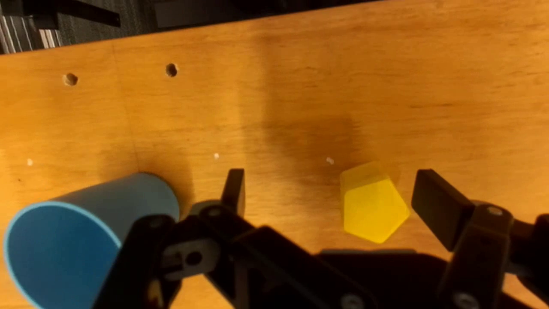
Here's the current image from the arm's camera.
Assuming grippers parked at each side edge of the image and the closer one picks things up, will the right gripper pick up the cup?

No

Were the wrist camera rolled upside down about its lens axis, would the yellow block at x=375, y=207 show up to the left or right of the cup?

Left

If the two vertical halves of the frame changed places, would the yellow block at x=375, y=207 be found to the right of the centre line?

No

